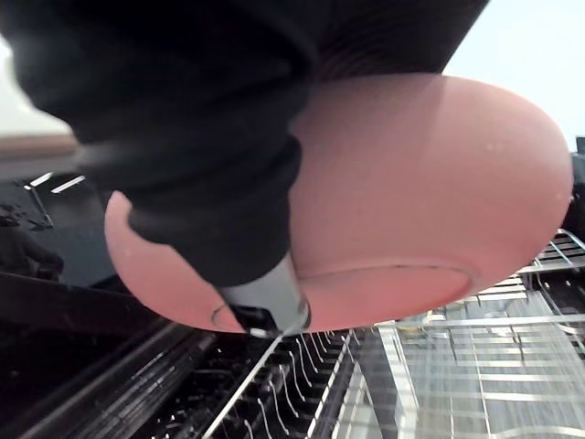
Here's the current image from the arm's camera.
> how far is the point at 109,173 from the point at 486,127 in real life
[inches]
3.9 inches
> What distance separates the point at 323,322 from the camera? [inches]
6.7 inches
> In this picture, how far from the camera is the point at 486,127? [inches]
2.9 inches
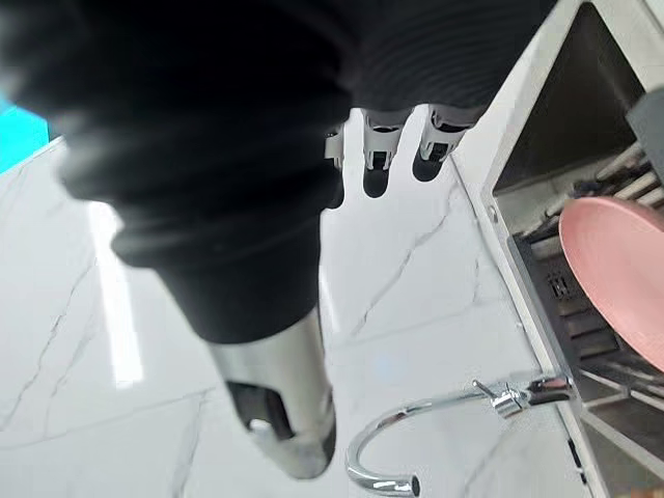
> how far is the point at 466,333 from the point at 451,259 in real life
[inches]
5.2 inches
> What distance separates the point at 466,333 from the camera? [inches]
21.9 inches
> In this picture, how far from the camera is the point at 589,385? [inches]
14.1 inches
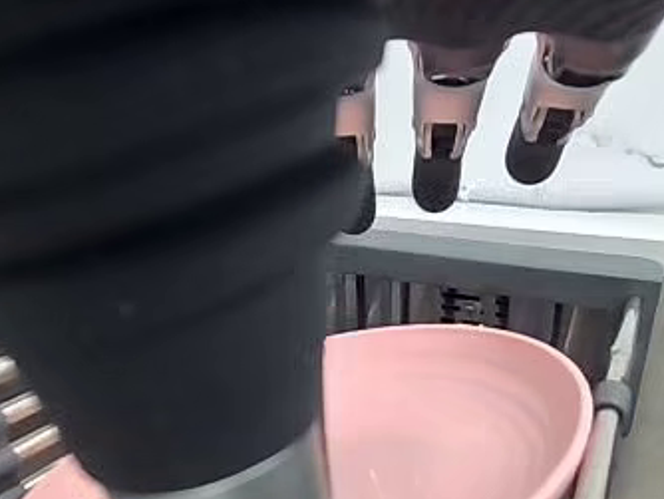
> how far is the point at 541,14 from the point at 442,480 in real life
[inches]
6.3 inches
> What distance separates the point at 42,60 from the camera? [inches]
1.7 inches
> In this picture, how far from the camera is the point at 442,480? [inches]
7.9 inches
